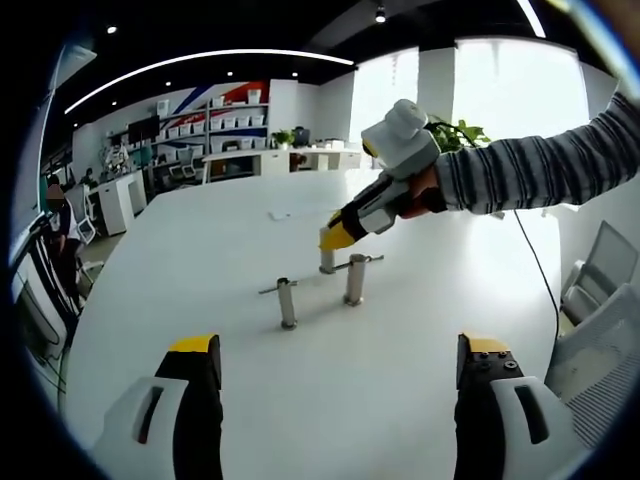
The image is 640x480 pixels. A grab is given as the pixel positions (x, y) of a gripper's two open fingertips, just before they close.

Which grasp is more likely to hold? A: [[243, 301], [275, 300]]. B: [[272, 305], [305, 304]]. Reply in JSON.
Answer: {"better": "B", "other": "finger_hits_object"}

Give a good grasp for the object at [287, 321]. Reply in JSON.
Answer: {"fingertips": [[267, 294], [309, 313]]}

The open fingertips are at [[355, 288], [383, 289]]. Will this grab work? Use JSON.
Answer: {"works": false, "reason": "finger_hits_object"}

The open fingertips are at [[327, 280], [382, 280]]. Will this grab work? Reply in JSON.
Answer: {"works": true}

